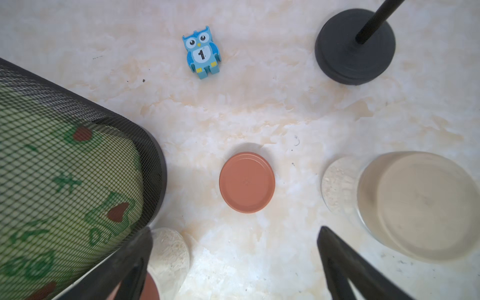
the small blue owl toy left or right of hand	Left
the loose reddish-brown lid left or right of hand	Right
the black stand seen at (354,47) left or right of hand	Right
the beige-lidded jar left or right of hand	Right
the black stand vertical offset from gripper line, gripper frame	Up: 0.10 m
camera depth of the beige-lidded jar	0.13 m
